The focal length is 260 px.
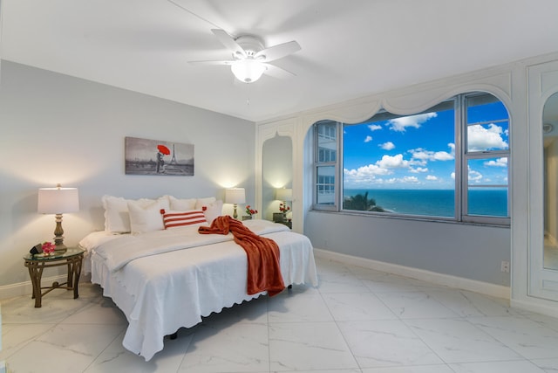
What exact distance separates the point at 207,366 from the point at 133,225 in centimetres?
197

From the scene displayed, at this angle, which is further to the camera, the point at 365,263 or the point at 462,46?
the point at 365,263

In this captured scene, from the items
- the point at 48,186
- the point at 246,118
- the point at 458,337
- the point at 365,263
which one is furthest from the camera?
the point at 246,118

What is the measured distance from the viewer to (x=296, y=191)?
469cm

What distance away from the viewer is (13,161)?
2.82 metres

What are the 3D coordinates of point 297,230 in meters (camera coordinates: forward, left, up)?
(4.67, -0.33, -0.77)

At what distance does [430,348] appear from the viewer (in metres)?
2.05

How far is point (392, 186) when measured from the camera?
13.5 ft

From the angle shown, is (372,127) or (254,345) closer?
(254,345)

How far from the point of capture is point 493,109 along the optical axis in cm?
311

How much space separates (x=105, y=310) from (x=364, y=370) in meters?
2.42

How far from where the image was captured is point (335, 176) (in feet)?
14.9

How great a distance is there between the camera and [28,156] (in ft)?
9.55

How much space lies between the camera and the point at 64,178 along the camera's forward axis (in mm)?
3127

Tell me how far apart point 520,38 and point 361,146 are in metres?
2.29

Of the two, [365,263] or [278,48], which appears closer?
[278,48]

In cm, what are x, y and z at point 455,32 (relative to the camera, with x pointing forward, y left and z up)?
(227, -152, 132)

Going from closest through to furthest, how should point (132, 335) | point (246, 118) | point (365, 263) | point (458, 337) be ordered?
point (132, 335)
point (458, 337)
point (365, 263)
point (246, 118)

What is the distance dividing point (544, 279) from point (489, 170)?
1216 mm

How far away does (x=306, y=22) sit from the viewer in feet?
7.00

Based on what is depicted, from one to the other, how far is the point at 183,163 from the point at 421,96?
11.5ft

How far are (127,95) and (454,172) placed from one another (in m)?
4.41

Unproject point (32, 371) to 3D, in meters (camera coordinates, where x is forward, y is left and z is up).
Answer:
(1.78, 1.66, -1.24)
